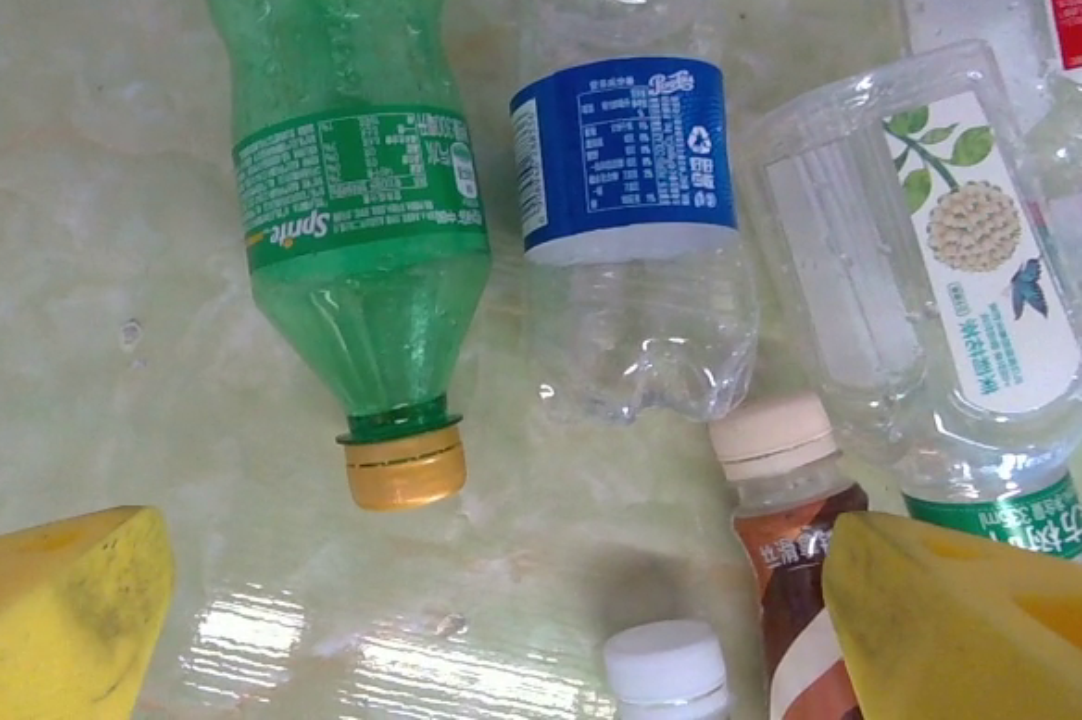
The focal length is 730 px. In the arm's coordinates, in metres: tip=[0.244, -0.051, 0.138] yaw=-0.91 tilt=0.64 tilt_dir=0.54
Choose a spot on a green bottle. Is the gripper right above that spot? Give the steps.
Green bottle: pixel (352, 200)
Going straight down, the gripper lands at: (465, 436)
Gap right in the image ≈ -0.027 m
Gap up in the image ≈ 0.054 m
Image right, in the arm's axes = (cos(yaw), sin(yaw)) = (cos(-0.91), sin(-0.91)) = (0.614, -0.790)
Image up, in the arm's axes = (-sin(yaw), cos(yaw)) = (0.790, 0.614)
Move = gap right × image right + gap up × image up = -0.027 × (0.614, -0.790) + 0.054 × (0.790, 0.614) = (0.026, 0.054) m
Goal = tip + move = (0.244, -0.051) + (0.026, 0.054) = (0.270, 0.003) m
Distance to move = √(0.026² + 0.054²) = 0.060 m
Lined up (within 0.02 m)? 0.060 ≥ 0.02, so no
